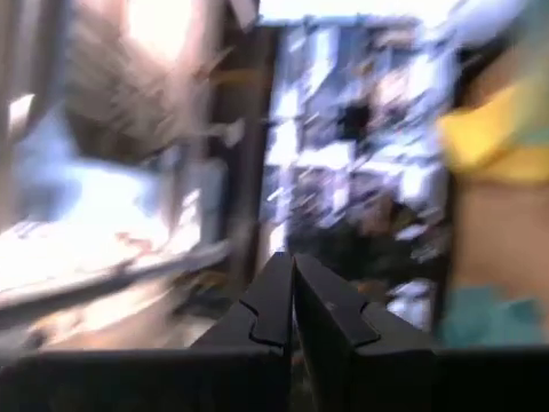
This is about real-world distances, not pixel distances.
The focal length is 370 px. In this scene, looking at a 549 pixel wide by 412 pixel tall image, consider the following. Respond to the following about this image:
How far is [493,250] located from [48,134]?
7.814 feet

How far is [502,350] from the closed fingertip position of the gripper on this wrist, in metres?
0.07

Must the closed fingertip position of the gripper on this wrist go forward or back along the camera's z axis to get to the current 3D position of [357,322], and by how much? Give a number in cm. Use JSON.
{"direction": "back", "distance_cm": 4.3}

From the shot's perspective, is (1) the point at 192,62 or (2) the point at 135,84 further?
(1) the point at 192,62

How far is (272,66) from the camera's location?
3.91 meters

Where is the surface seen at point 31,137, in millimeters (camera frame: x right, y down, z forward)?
(-1396, -391, 2078)

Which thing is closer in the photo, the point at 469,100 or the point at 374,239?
the point at 374,239

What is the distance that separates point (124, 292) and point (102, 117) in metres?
1.27

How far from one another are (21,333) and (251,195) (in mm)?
2375

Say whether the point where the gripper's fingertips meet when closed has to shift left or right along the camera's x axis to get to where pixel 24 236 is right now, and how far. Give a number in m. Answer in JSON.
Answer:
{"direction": "left", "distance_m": 1.429}

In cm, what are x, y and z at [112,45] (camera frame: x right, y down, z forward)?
(-117.1, -116.2, 263.3)

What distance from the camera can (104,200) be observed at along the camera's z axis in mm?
2586

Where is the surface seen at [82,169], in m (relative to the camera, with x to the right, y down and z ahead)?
(-1.269, -0.239, 2.416)

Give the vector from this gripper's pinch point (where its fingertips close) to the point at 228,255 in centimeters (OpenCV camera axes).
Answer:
(-49.0, 49.6, 373.8)

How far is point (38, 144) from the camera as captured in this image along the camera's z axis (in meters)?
2.12

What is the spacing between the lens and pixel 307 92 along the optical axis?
3.86 m

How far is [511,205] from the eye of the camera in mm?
498

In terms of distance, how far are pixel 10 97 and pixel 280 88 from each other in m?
2.53

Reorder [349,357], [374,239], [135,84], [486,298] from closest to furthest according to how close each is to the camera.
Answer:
1. [349,357]
2. [486,298]
3. [374,239]
4. [135,84]

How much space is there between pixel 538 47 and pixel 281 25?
3952mm

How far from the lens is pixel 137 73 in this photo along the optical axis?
2.86 meters

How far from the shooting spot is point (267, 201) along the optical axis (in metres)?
3.83

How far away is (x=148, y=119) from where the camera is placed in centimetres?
297.9

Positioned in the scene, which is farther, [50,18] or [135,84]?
[135,84]

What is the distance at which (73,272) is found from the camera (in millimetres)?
2340

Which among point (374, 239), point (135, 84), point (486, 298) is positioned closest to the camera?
point (486, 298)

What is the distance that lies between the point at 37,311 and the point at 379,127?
3.15m
